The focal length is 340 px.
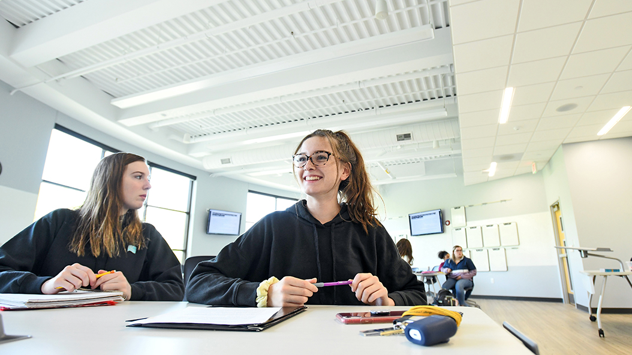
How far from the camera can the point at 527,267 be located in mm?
8043

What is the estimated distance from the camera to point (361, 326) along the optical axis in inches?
27.5

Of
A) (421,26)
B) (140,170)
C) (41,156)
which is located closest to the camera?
(140,170)

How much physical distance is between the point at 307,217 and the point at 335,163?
10.6 inches

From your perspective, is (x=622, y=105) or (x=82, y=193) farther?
(x=82, y=193)

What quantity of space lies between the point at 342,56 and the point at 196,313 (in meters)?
4.04

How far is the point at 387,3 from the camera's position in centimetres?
350

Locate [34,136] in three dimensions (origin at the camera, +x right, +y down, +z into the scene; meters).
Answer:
(-4.24, -0.62, 5.14)

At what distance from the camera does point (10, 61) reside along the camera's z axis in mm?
4270

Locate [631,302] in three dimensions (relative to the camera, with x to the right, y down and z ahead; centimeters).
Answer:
(496, 197, 529)

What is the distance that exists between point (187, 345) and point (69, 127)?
671 centimetres

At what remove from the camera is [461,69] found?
12.5 feet

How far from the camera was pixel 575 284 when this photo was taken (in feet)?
20.4

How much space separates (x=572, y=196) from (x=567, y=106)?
2121mm

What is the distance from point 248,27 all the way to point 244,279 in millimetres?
3675

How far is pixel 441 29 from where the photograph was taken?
4.33 metres

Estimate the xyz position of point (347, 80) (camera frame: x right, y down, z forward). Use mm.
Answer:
(441, -1359, 4815)

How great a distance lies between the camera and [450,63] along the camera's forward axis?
450cm

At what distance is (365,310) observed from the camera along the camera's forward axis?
0.93 meters

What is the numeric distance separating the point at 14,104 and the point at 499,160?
27.6ft

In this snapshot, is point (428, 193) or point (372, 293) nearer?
point (372, 293)

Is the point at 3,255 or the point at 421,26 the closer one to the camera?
the point at 3,255

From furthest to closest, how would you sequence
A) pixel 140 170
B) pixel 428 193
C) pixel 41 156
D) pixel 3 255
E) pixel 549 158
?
1. pixel 428 193
2. pixel 549 158
3. pixel 41 156
4. pixel 140 170
5. pixel 3 255
